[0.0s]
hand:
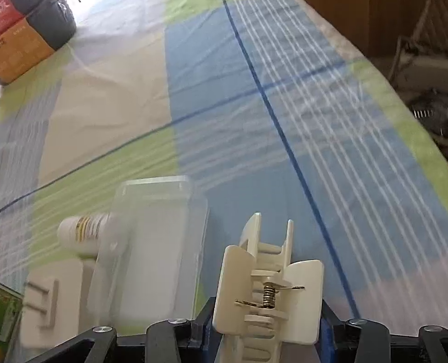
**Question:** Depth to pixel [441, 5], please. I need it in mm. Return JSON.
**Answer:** {"value_mm": 567}

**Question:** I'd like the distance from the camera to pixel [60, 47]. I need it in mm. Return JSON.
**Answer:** {"value_mm": 463}

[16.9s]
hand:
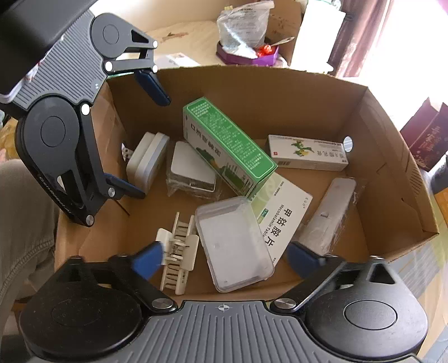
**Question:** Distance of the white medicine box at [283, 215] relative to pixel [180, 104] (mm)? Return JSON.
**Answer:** {"value_mm": 176}

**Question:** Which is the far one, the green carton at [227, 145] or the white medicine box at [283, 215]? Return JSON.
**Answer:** {"value": "white medicine box"}

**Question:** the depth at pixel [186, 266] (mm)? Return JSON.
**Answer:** {"value_mm": 184}

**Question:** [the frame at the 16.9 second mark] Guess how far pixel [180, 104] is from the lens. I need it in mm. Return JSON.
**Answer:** {"value_mm": 227}

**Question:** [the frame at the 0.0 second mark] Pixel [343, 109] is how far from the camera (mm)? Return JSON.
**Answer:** {"value_mm": 235}

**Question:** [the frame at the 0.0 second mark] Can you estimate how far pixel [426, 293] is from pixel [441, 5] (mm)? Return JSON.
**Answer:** {"value_mm": 709}

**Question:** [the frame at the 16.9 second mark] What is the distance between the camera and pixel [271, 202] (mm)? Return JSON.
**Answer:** {"value_mm": 240}

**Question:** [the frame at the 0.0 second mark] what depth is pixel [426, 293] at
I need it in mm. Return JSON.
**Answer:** {"value_mm": 150}

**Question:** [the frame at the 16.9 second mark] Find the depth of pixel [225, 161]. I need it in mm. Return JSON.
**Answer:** {"value_mm": 211}

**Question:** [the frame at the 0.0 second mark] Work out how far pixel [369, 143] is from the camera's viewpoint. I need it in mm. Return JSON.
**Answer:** {"value_mm": 212}

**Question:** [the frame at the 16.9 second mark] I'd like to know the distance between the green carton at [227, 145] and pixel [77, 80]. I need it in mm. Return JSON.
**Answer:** {"value_mm": 143}

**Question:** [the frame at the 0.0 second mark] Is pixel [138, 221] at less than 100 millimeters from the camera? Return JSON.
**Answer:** {"value": false}

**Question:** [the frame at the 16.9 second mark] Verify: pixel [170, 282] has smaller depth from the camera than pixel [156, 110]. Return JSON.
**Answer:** {"value": true}

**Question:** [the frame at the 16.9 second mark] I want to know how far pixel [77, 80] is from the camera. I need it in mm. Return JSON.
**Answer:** {"value_mm": 94}

